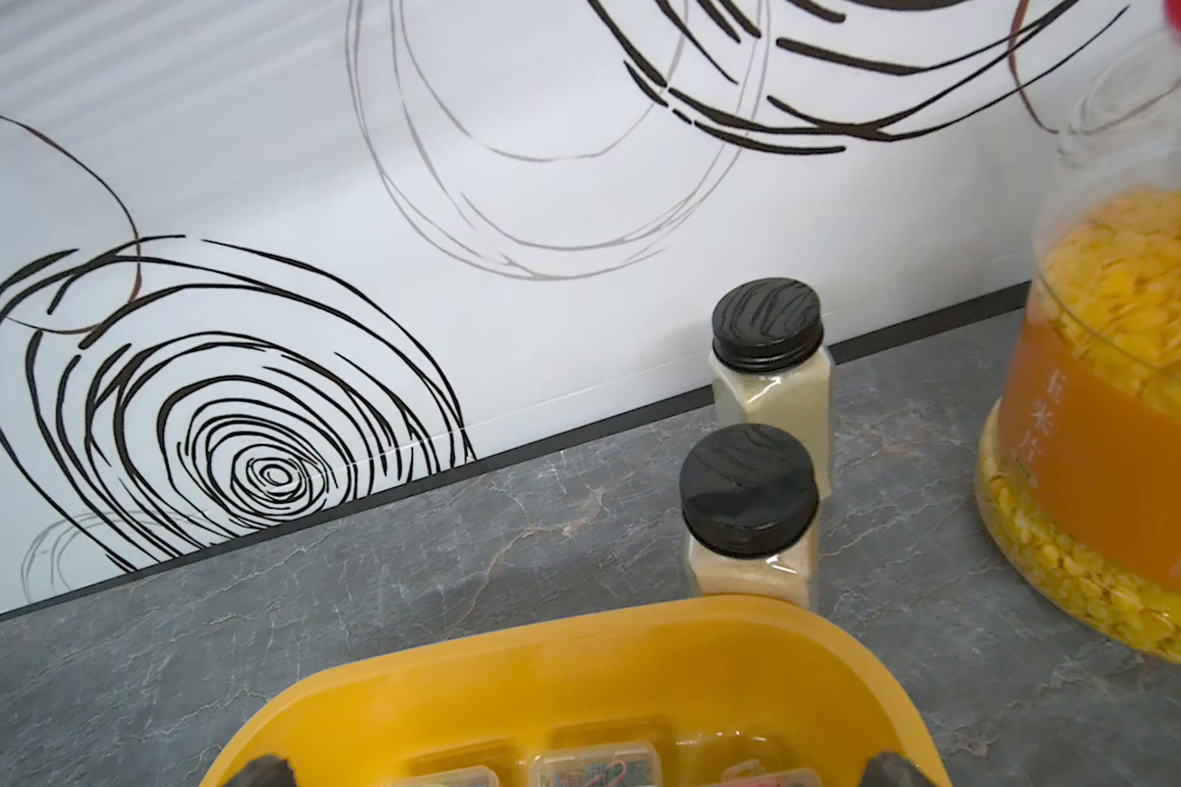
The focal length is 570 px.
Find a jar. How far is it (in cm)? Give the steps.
Location: (745, 472)
Edges: (682, 516), (816, 516)
Span in the image = 816 - 682 = 134 px
Actual span ~ 4.0 cm
Distance from the camera = focal length * actual span / span in the image = 570 * 4.0 / 134 = 17.0 cm
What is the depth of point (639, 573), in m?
0.297
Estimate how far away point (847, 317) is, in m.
0.368
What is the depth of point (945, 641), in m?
0.233
